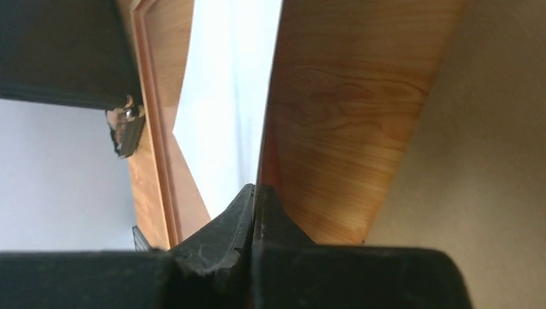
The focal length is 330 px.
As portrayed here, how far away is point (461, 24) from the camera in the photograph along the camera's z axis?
14.4 cm

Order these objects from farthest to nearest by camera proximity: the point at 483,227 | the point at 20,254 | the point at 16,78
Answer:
the point at 16,78, the point at 483,227, the point at 20,254

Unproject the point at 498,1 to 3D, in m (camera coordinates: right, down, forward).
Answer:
(0.089, -0.060, 0.131)

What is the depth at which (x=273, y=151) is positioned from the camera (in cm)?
28.2

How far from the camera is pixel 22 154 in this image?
0.760m

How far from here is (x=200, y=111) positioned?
0.396 meters

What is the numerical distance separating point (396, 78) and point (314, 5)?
0.079 meters

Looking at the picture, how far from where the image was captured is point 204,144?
40.5cm

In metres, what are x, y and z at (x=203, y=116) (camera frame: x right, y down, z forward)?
(-0.081, -0.045, 0.390)

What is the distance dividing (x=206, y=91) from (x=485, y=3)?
0.942 ft

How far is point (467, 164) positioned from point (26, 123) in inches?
35.21

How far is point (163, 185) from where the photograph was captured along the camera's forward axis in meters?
0.550

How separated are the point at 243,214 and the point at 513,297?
130 mm

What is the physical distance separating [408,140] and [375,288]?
15.9 centimetres

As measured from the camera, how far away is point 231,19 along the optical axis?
0.990 feet

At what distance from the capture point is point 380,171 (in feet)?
0.640

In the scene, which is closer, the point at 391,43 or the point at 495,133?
the point at 495,133

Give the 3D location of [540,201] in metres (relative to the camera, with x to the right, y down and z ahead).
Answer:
(0.105, 0.018, 0.131)

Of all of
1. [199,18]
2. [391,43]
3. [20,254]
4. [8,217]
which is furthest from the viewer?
[8,217]

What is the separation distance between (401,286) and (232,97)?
306 mm

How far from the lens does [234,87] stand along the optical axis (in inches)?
12.51

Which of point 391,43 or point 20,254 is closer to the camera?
point 20,254
